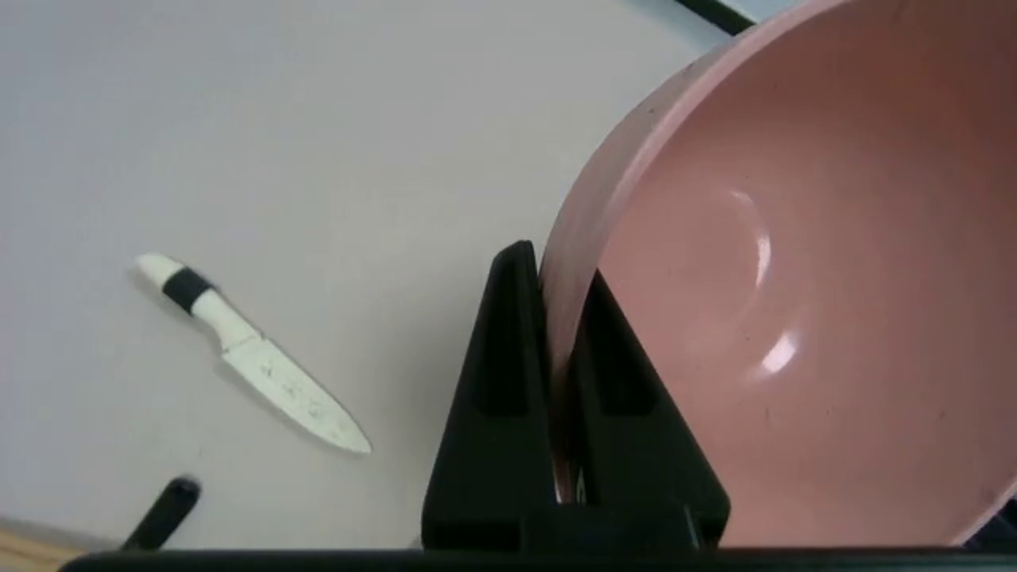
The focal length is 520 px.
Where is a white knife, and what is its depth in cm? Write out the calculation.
Position in the image: (255, 353)
Opposite edges: (237, 373), (269, 338)
Size in the image = sqrt((269 - 237)^2 + (373 - 338)^2) = 47 px
Physical size: about 2.9 cm
Depth = focal length * physical size / size in the image = 520 * 2.9 / 47 = 32.1 cm
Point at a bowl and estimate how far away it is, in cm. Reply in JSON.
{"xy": [795, 302], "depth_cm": 15.6}
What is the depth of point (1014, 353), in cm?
13.6
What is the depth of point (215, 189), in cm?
40.7
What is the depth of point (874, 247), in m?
0.148
